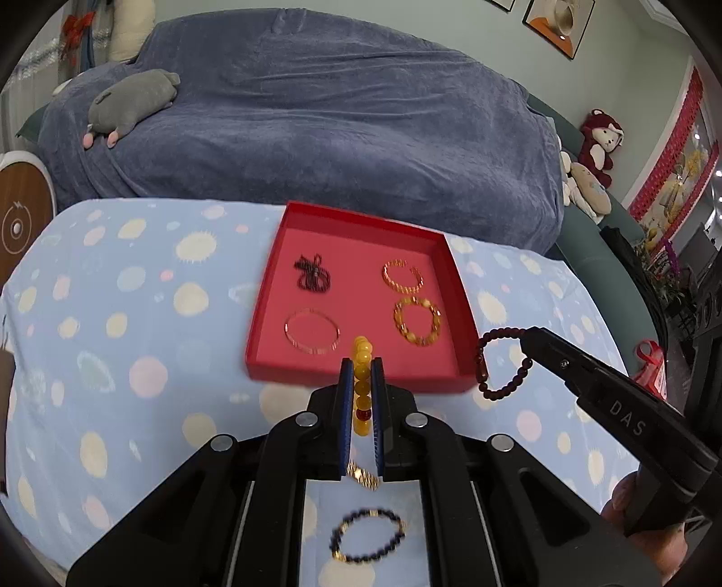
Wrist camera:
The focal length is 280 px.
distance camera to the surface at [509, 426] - 11.1 inches
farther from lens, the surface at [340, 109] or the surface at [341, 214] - the surface at [340, 109]
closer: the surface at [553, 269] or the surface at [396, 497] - the surface at [396, 497]
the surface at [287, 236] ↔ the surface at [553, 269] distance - 24.2 inches
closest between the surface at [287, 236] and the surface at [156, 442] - the surface at [156, 442]
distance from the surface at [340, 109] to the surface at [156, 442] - 45.3 inches
